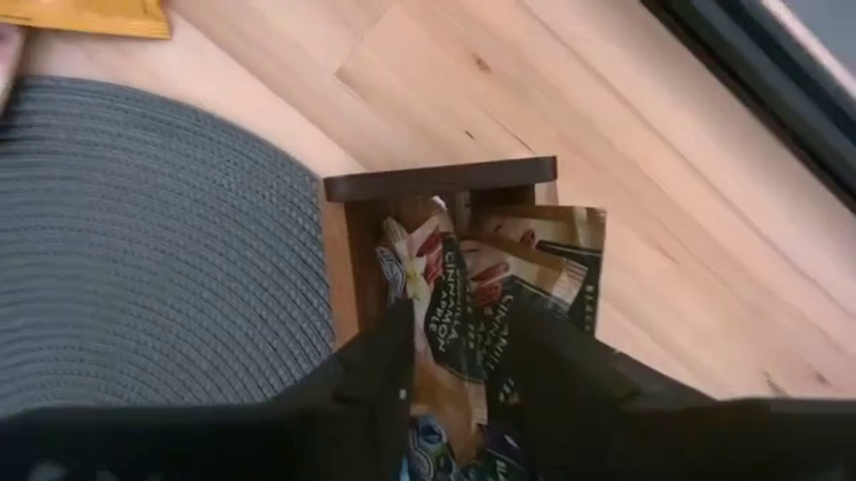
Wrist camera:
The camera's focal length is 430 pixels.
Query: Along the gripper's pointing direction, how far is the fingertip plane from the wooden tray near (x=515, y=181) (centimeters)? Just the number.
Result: 3.0
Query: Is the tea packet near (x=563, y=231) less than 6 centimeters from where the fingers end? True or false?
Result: True.
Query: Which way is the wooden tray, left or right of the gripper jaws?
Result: right
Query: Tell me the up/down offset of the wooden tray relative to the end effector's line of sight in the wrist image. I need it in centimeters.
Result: up by 2.8
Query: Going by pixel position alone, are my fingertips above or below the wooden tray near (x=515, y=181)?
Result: Below.
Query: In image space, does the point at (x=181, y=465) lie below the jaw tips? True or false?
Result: True.
